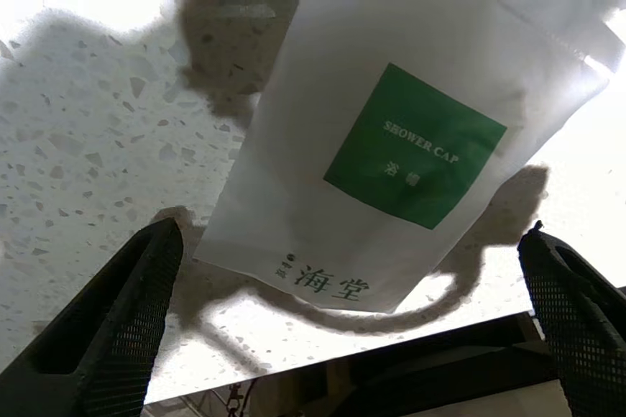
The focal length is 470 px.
the green label near (420, 142) depth (from camera) (cm):
10
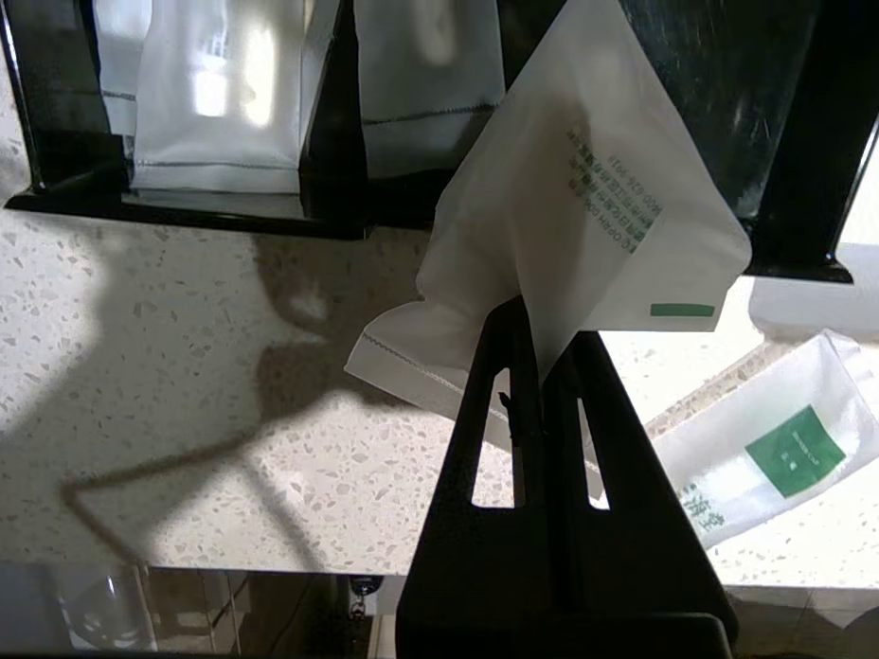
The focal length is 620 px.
the green label near (798, 455) depth (from camera) (cm):
23
